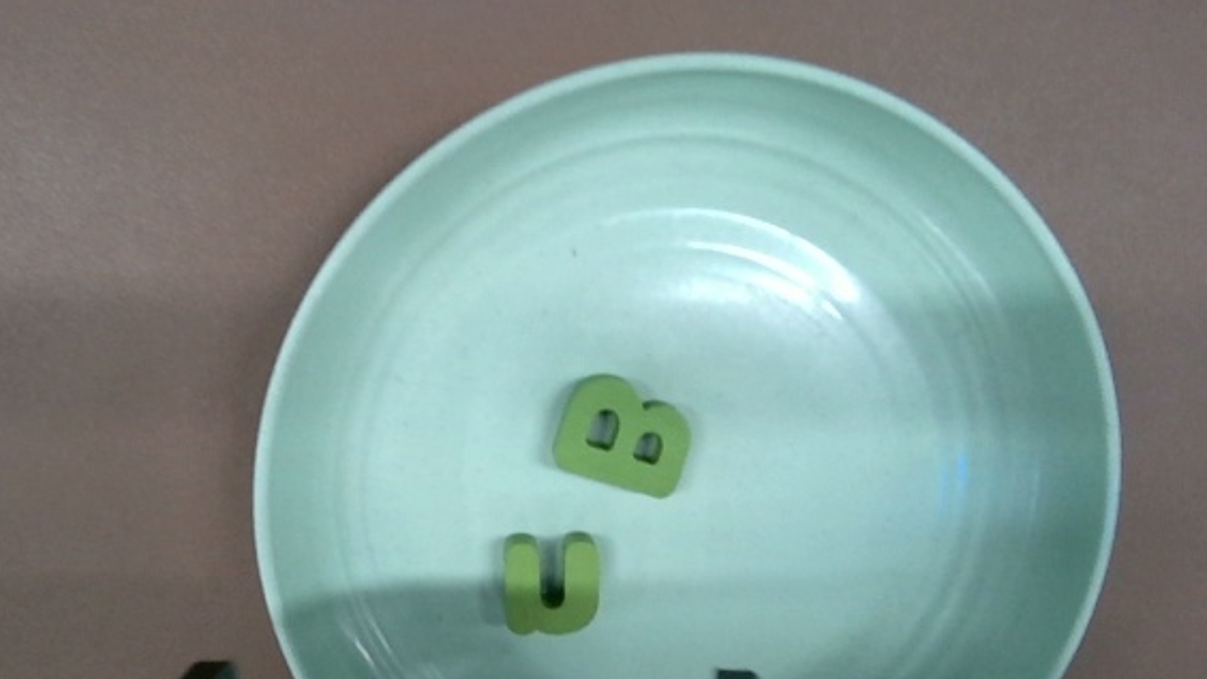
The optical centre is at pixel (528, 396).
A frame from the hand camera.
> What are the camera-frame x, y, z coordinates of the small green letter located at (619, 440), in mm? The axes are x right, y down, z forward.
(21, 10, 196)
